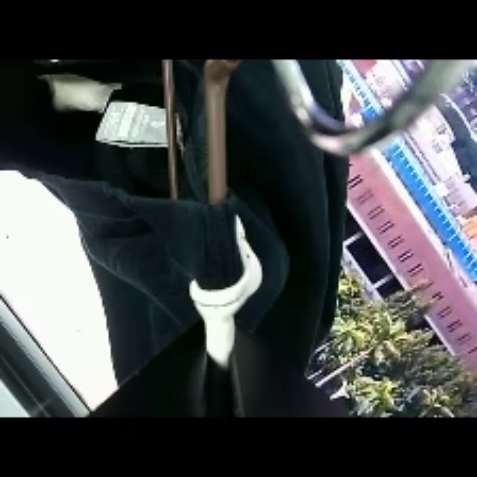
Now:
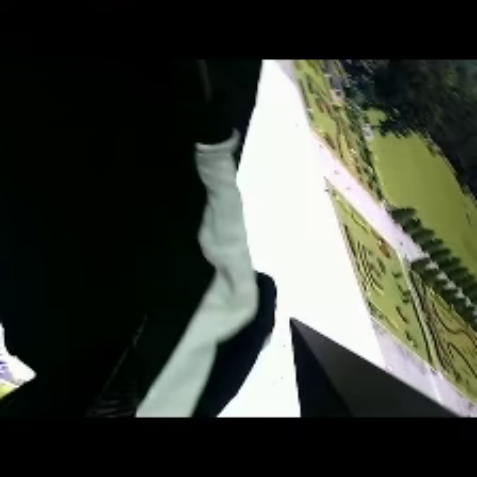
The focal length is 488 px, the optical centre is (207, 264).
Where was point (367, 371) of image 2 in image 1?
on the gripper
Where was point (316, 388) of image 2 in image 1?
on the gripper
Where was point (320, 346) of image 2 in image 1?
on the gripper
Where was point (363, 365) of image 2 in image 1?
on the gripper
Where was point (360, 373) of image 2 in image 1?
on the gripper
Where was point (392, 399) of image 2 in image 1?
on the gripper
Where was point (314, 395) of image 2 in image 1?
on the gripper
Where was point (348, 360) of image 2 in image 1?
on the gripper
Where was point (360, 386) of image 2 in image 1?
on the gripper
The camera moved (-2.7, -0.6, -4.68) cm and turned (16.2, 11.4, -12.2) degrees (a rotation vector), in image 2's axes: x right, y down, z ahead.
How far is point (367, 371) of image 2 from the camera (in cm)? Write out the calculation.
In image 1: it moves with the camera, so can't triangulate
Estimated depth ≈ 13.8 cm
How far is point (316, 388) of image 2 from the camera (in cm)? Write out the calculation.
In image 1: it moves with the camera, so can't triangulate
Estimated depth ≈ 15.1 cm
